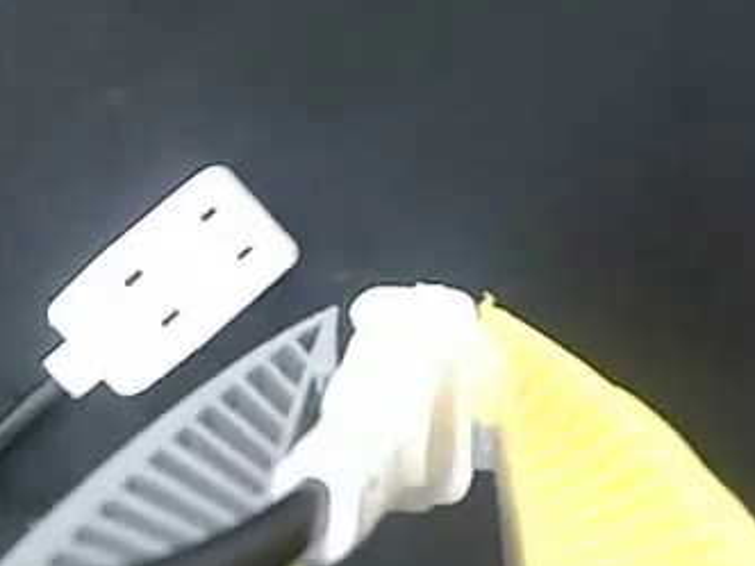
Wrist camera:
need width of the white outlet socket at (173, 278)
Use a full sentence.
The true width of the white outlet socket at (173, 278) is 3.2cm.

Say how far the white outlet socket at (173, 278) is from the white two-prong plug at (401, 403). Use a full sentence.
Measured in 3D, the distance from the white outlet socket at (173, 278) to the white two-prong plug at (401, 403) is 14.2cm.

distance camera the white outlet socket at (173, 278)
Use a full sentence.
The range from the camera to the white outlet socket at (173, 278) is 24.1cm.

